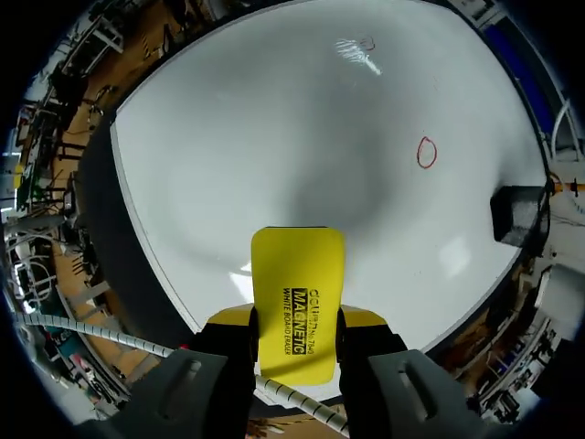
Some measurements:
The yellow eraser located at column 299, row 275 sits 0.099 m from the camera.
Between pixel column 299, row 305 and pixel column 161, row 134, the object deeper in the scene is pixel column 161, row 134.
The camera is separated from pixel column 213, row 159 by 0.180 m.
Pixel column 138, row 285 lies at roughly 0.200 m from the camera.
